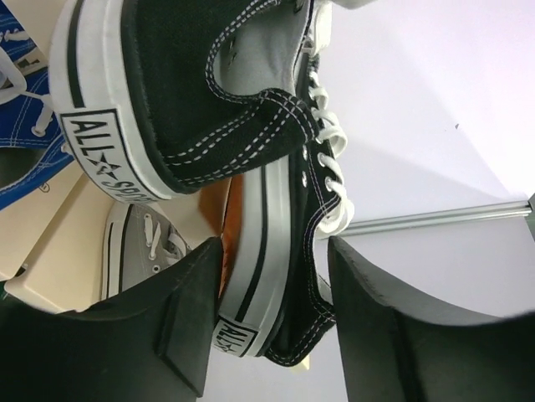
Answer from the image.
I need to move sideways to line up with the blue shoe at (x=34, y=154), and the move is 18.1 cm left.
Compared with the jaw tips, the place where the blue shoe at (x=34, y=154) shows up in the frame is higher.
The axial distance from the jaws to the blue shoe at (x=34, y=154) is 10.1 cm.
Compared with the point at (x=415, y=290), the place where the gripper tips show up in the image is higher.
